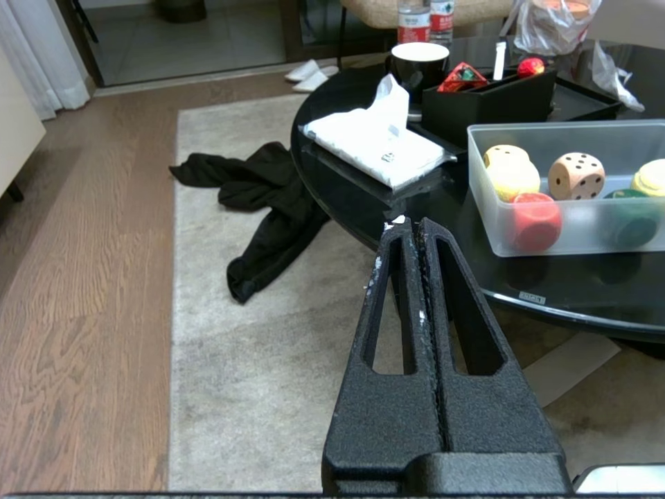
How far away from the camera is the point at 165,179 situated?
1.482m

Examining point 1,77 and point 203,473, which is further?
point 1,77

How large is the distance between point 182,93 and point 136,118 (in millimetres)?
258

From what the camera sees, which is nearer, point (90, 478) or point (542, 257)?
point (542, 257)

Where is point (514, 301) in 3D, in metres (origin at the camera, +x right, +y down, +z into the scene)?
(0.178, 0.051, 0.427)

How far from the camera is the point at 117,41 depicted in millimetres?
2553

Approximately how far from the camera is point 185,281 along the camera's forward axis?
1.110 m

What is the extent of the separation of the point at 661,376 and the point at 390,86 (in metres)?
0.726

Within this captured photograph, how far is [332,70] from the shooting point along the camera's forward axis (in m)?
2.117

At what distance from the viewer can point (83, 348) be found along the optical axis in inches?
38.69

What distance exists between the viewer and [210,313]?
3.355 ft

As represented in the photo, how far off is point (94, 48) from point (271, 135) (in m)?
1.439

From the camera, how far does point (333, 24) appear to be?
2204 millimetres

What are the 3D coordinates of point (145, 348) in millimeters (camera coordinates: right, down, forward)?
(-382, 204, 964)

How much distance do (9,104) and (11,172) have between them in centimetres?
20.2

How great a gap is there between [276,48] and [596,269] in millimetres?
2319

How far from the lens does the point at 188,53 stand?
2401 mm

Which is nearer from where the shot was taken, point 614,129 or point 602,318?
point 602,318

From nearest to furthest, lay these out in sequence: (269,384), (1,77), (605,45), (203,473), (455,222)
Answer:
(455,222), (203,473), (269,384), (605,45), (1,77)

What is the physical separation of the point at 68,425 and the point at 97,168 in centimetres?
96.2

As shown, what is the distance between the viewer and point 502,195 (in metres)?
0.475

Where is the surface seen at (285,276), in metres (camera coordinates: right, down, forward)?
(-0.111, 0.063, 1.092)

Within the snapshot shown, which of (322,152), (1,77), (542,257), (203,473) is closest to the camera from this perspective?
(542,257)
